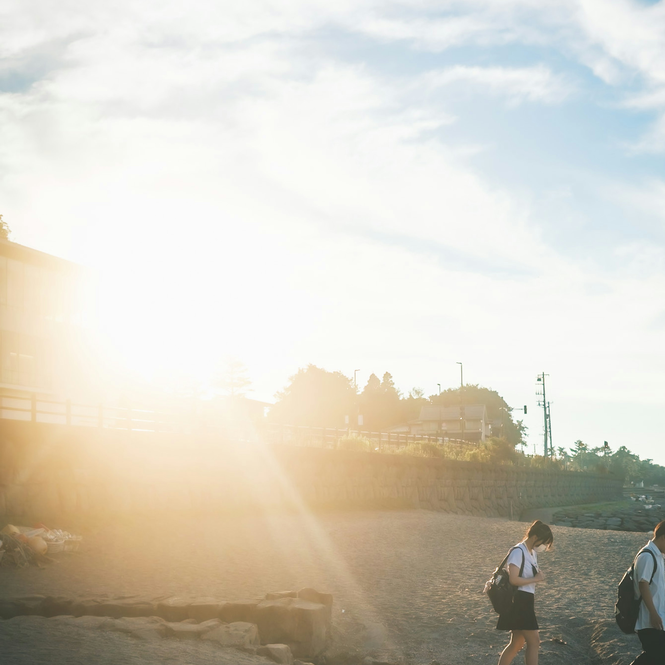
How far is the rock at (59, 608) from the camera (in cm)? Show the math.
Edges: (41, 606), (72, 606)
Physical size: about 37.7 cm
Size in the image = 72 - 41 = 31 px
Focal length: about 750 px
Distance from the camera = focal length * physical size / size in the image = 750 * 37.7 / 31 = 912.1 cm
